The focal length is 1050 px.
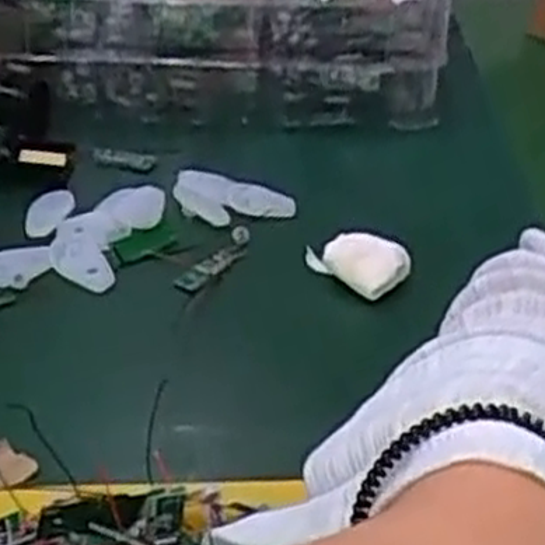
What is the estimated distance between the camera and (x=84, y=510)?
30.2cm

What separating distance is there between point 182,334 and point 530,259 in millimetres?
167

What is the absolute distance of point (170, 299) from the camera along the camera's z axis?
477mm

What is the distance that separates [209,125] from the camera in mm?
614

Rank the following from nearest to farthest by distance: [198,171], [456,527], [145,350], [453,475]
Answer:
[456,527]
[453,475]
[145,350]
[198,171]

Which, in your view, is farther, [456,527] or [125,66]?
[125,66]

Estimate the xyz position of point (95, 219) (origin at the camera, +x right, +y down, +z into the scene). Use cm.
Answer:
(-8.7, -2.6, 51.5)

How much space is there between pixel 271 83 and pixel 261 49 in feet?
0.067

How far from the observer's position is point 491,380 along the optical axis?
27.5 cm

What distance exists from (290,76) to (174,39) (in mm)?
70

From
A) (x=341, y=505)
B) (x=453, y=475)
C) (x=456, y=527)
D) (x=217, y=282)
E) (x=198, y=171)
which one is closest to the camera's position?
(x=456, y=527)

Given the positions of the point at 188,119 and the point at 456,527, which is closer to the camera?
the point at 456,527

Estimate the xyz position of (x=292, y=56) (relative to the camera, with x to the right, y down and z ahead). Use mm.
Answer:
(11, -123, 608)

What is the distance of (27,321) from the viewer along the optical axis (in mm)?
461

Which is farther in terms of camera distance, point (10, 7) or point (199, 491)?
point (10, 7)

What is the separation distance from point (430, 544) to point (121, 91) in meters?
0.476

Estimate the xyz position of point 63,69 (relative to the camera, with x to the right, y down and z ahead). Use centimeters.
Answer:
(-12.1, -11.8, 60.6)

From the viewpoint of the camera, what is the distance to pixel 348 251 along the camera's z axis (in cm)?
48.7

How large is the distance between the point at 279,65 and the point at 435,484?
41.9 cm

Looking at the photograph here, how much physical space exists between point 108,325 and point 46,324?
0.090ft

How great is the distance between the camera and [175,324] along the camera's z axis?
465mm

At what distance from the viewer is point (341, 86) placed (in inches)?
24.37

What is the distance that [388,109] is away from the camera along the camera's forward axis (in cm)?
62.5
